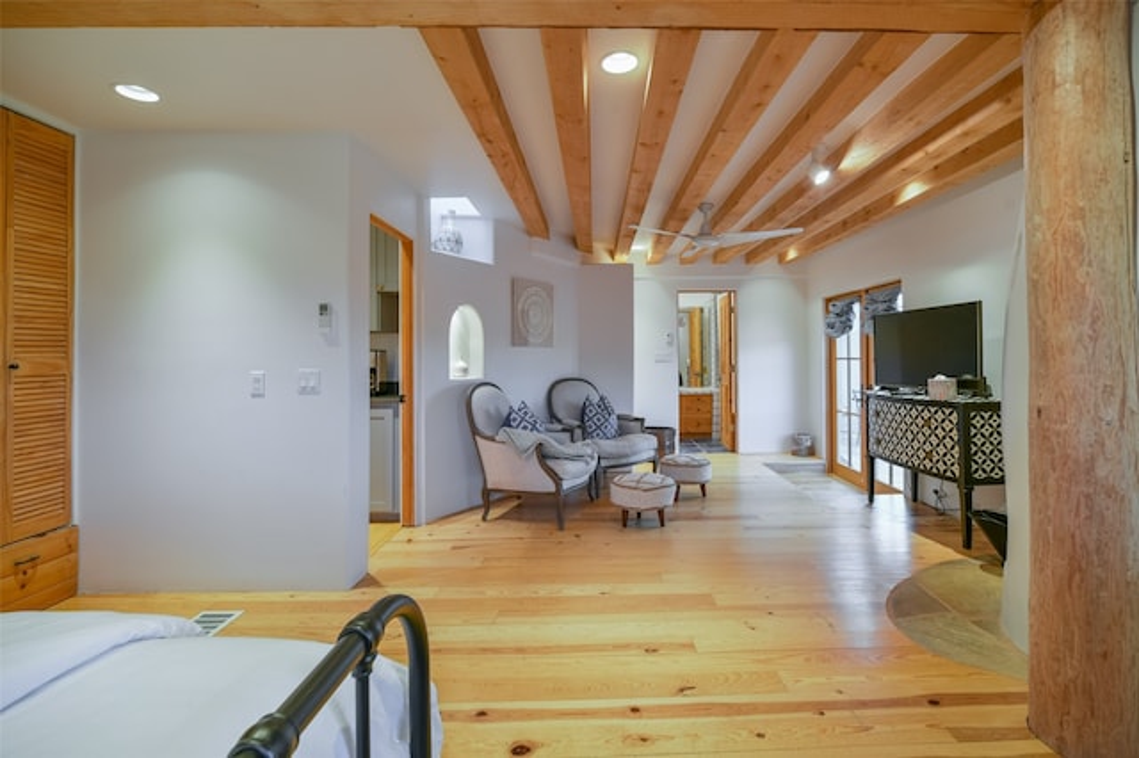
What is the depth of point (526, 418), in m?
4.047
